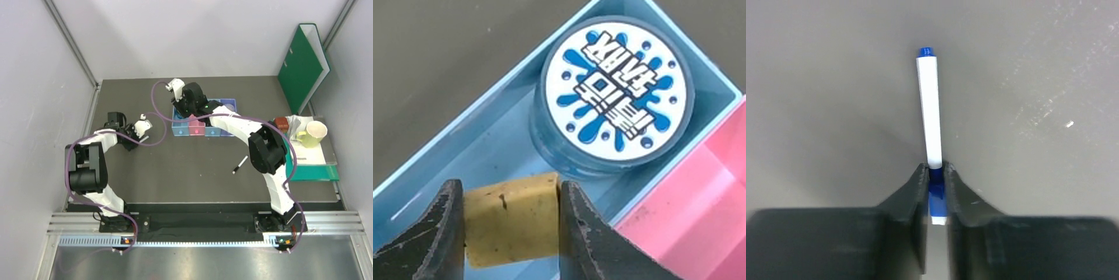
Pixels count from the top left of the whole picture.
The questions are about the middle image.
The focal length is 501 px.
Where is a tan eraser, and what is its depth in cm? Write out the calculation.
Position in the image: (511, 223)
Edges: (506, 182), (520, 261)
Apparent size = sqrt((520 - 506)**2 + (261 - 182)**2) = 80 px
Physical size ~ 2.3 cm
Distance = focal length * physical size / apparent size = 501 * 2.3 / 80 = 14.4 cm
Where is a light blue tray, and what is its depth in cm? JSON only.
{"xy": [485, 147], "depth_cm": 26.7}
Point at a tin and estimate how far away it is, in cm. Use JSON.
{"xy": [616, 92], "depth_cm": 20.5}
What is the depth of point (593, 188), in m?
0.265
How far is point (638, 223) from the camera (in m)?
0.270
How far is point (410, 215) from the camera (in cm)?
25.6
